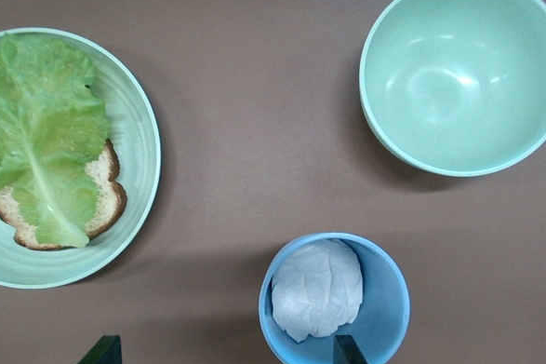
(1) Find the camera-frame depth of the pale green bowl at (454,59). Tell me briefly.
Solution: Looks like 10.7 inches.
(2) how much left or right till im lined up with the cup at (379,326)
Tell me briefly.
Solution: Looks like 3.4 inches to the right.
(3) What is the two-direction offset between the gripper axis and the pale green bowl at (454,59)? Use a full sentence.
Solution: The gripper should go 6.5 inches to the right and 6.5 inches up.
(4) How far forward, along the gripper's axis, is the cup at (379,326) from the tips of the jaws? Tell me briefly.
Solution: Looks like 1.9 inches.
